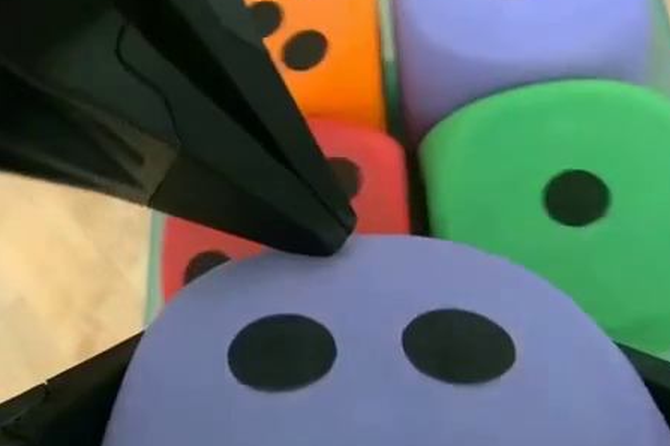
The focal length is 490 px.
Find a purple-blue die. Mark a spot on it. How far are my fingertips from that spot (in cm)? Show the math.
Where the fingertips would meet: at (357, 336), depth ≈ 11.0 cm
Purple-blue die: at (391, 389), depth ≈ 6.8 cm
Forward = object depth - fingertip depth = 6.8 - 11.0 = -4.2 cm
Right of the fingertips ≈ 0.1 cm
Down from the fingertips ≈ 0.0 cm
Straight-line distance = √(forward² + right² + down²) = √((-4.2)² + 0.1² + 0.0²) = 4.2 cm
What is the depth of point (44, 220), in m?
0.272
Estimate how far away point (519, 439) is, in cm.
6.2
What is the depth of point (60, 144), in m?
0.075
